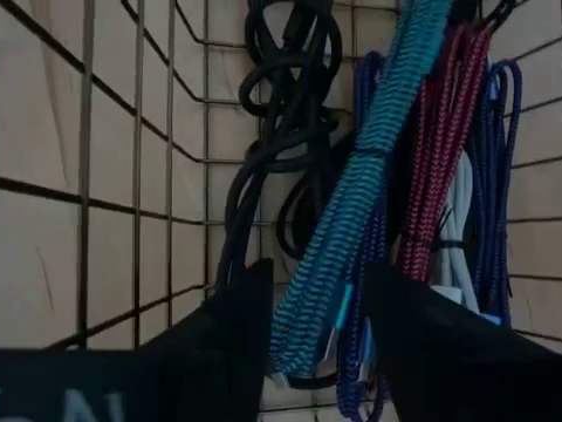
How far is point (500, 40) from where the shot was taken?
21.8cm

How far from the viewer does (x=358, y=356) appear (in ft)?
0.476

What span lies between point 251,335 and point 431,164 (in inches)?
4.71

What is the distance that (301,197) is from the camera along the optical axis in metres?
0.174

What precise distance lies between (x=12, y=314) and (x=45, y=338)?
1.6 cm

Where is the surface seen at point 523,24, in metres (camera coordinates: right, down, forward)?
(0.146, -0.112, 0.223)

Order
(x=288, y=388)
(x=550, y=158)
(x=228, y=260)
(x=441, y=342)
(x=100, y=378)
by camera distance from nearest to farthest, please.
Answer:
(x=100, y=378) < (x=441, y=342) < (x=228, y=260) < (x=288, y=388) < (x=550, y=158)

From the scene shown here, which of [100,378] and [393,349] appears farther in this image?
[393,349]

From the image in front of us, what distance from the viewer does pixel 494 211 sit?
0.178 m

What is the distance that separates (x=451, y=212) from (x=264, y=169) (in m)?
0.086

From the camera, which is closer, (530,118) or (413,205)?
(413,205)

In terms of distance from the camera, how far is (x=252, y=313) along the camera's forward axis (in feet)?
0.243

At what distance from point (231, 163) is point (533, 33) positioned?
0.655 ft

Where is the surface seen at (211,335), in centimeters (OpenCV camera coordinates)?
(-1.2, 2.1, 6.3)

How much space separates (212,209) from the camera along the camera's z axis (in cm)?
17.8

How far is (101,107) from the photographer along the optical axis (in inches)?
6.86

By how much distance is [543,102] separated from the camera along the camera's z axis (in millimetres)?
218

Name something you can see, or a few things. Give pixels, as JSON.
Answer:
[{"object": "teal cable", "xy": [354, 201]}]
